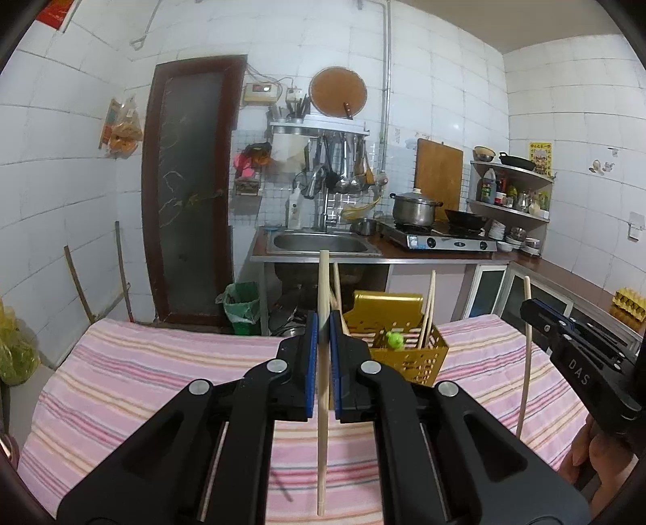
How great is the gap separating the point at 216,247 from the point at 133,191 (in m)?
0.737

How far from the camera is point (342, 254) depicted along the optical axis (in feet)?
3.528

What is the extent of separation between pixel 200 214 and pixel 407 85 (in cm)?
167.0

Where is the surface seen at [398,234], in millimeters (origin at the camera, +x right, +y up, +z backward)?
(398, 120, -1272)

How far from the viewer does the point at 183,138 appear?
1270mm

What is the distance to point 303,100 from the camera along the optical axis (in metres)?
1.299

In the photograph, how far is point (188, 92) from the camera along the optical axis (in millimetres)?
1171

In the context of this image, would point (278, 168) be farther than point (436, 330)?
Yes

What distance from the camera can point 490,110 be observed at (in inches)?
61.06

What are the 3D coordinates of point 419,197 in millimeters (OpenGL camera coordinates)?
(518, 322, -1246)

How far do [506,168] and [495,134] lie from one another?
1.664 feet

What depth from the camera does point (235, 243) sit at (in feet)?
5.009

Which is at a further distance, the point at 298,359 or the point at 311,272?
the point at 311,272

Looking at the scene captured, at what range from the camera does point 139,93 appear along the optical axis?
105.6cm

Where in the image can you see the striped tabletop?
(121, 384)

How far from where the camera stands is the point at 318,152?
1398 millimetres

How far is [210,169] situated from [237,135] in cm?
26.8

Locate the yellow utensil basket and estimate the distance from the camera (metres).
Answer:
(420,360), 0.290 metres

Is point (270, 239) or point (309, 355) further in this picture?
point (270, 239)
